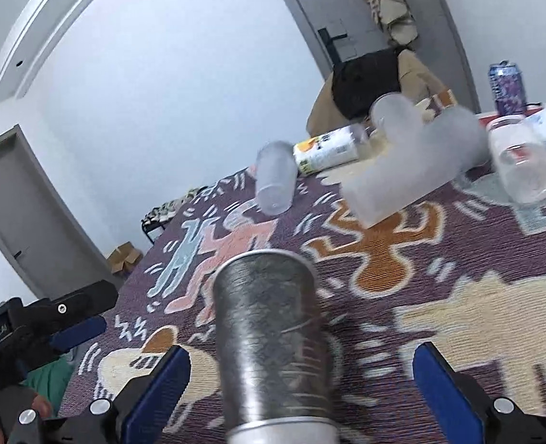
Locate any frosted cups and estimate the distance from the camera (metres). (411, 168), 0.30 meters
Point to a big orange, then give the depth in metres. not in the image
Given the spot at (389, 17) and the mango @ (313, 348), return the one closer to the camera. no mango in this image
